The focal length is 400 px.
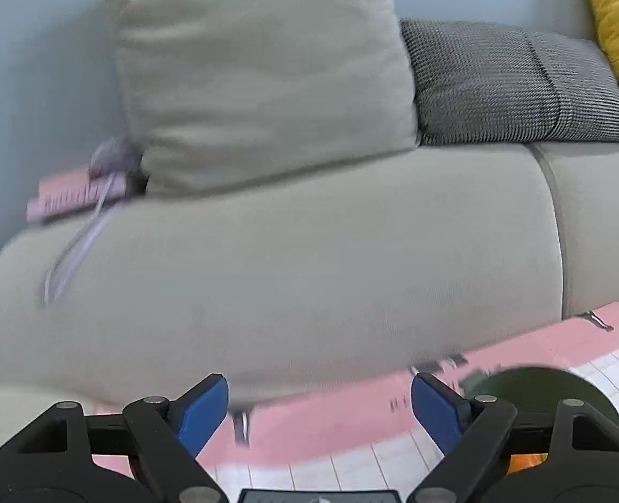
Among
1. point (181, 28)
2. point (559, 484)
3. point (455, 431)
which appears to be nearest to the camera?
point (559, 484)

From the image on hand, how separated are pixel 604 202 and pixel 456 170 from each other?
1.018ft

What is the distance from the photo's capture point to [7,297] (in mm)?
492

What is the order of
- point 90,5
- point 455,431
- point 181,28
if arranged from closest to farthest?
point 455,431 → point 181,28 → point 90,5

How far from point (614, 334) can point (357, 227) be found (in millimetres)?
449

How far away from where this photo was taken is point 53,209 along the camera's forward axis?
0.544 m

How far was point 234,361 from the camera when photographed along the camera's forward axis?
1.695 feet

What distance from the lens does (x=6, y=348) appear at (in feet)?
1.608

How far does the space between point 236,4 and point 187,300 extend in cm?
40.8

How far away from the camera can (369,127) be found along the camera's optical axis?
1.815ft

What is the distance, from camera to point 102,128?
2.005ft

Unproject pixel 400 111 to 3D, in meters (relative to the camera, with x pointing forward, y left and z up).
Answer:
(0.569, -0.134, 0.214)

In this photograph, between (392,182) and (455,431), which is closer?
(455,431)

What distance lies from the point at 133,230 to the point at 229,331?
193mm

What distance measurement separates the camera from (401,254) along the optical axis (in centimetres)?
53.2

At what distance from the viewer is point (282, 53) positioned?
0.500m

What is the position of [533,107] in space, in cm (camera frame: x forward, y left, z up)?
(55.9, -36.4, 24.6)

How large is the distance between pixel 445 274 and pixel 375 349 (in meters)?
0.144

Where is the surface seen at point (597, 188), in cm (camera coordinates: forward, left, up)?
(57.2, -50.6, 12.4)

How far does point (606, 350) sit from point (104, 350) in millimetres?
738

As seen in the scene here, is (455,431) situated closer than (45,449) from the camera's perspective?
No

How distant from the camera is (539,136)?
1.945 feet
